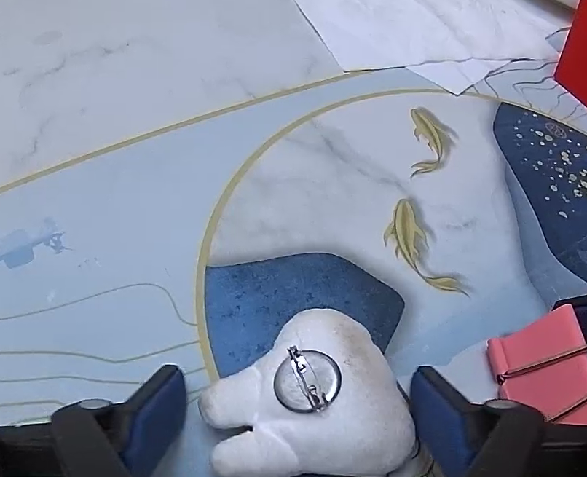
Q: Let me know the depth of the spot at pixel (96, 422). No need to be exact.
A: The camera is 0.10 m from the spot at pixel (96, 422).
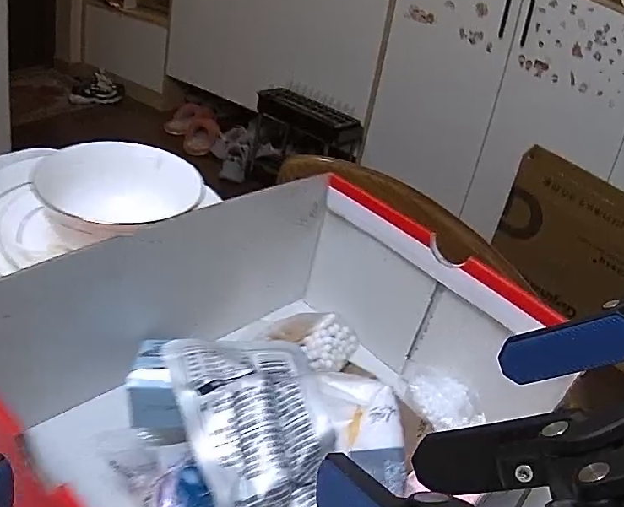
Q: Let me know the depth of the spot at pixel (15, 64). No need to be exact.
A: The camera is 2.82 m from the spot at pixel (15, 64).
